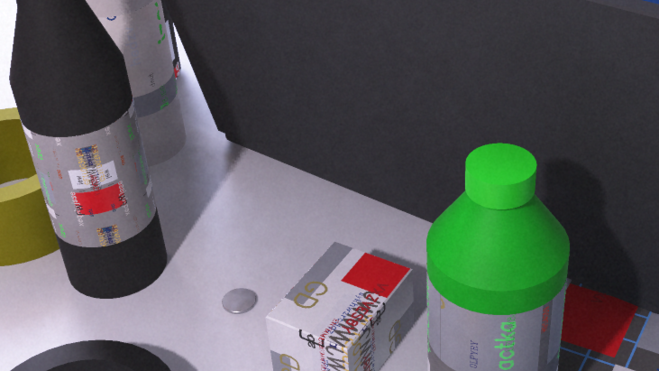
**Question:** i need the depth for the laptop at (472, 78)
I need it in centimeters. Leave out the unit.
**Answer:** 50.8

**Question:** i need the depth for the bottle at (495, 295)
I need it in centimeters. Leave out the unit.
**Answer:** 44.1

**Question:** i need the depth for the coin at (239, 301)
I need it in centimeters. Leave out the unit.
**Answer:** 59.1

**Question:** i need the depth for the point at (266, 139)
I need it in centimeters. Leave out the unit.
**Answer:** 68.4

